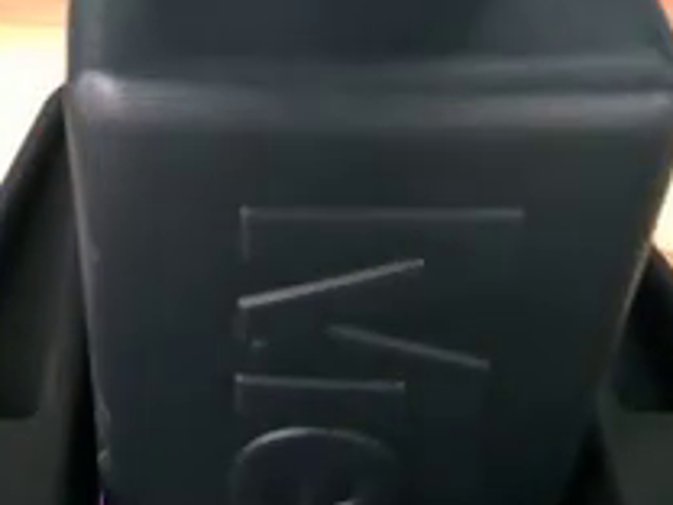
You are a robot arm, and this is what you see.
- est. distance the bottle at <364, 205> to the point at <153, 40>: 1.6 centimeters.
- the bottle at <364, 205> range from camera: 6.3 centimeters.
- depth to the point at <321, 8>: 6.2 centimeters.
